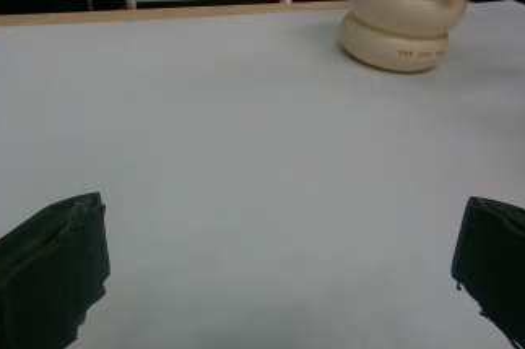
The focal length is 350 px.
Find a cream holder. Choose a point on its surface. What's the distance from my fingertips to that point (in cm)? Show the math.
Where the fingertips would meet: at (277, 218), depth ≈ 11.4 cm
Cream holder: at (394, 33), depth ≈ 30.6 cm
Ahead = object depth − fingertip depth = 30.6 − 11.4 = 19.2 cm
Right of the fingertips ≈ 11.9 cm
Down from the fingertips ≈ -14.9 cm
Total distance = √(ahead² + right² + down²) = √(19.2² + 11.9² + (-14.9)²) = 27.1 cm
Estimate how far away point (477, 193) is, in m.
0.21
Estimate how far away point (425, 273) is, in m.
0.17
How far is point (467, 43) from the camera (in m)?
0.41
